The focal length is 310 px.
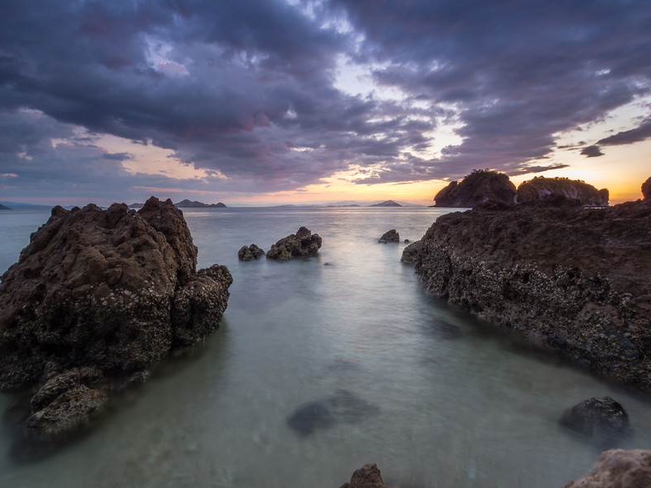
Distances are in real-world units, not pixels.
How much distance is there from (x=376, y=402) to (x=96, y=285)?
4.81 m

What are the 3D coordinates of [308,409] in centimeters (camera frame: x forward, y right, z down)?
(462, -25, 245)

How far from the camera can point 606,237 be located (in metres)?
5.94

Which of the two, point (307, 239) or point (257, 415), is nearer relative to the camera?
point (257, 415)

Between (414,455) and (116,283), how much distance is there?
5123 millimetres

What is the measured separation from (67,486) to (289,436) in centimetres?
240

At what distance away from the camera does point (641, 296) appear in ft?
15.7

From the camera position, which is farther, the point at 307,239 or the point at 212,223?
the point at 212,223

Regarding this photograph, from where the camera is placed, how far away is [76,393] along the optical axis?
168 inches

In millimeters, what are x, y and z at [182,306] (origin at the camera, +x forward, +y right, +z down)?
(5971, -2739, 1198)

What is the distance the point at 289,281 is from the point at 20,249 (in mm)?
17935

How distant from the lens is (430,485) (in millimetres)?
3358

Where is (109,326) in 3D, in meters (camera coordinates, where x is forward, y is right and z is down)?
(5.02, -3.47, 1.32)

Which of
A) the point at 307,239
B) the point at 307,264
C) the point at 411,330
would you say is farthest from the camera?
the point at 307,239

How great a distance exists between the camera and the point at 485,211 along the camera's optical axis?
1104cm

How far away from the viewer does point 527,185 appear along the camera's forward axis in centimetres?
7098

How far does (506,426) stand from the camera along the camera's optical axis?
13.4ft

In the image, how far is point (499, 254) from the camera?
23.8 feet

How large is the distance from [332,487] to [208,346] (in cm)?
408

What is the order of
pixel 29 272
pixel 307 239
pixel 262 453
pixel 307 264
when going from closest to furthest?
pixel 262 453
pixel 29 272
pixel 307 264
pixel 307 239

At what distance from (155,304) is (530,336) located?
279 inches

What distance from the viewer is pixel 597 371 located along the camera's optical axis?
4.95m

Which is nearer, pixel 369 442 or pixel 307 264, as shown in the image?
pixel 369 442
